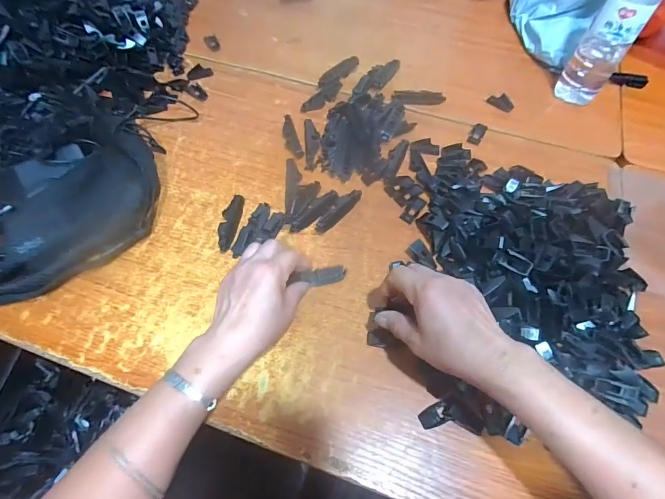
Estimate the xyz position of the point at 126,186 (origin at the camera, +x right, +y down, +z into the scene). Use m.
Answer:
(-0.254, -0.077, 0.462)

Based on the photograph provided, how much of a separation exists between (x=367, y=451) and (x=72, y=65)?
0.672m

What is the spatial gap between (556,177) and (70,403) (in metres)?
0.862

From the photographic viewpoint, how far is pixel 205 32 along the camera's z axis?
2.241ft

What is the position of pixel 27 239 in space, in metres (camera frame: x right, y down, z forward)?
(-0.347, -0.012, 0.427)

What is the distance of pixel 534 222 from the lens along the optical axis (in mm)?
446

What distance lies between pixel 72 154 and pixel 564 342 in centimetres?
61.8

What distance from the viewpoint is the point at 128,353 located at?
404mm

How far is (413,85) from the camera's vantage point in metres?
0.632

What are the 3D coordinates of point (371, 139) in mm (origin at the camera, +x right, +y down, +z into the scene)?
(55, -155, 532)

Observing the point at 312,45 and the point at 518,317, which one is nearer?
the point at 518,317

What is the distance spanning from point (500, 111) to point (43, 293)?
0.670 meters

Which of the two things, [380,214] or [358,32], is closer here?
[380,214]

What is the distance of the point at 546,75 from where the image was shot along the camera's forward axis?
0.637 metres

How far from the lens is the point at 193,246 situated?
1.538 feet

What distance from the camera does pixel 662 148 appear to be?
558 mm

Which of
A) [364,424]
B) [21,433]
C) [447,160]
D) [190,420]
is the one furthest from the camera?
[21,433]

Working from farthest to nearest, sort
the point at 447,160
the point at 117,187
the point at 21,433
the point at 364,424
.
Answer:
the point at 21,433 > the point at 447,160 > the point at 117,187 > the point at 364,424

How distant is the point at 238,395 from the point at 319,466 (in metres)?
0.105

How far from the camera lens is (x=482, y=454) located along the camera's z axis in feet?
1.184

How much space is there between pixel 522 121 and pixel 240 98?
1.462ft

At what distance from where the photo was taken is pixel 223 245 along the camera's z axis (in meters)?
0.460

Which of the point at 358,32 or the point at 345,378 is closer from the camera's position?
the point at 345,378
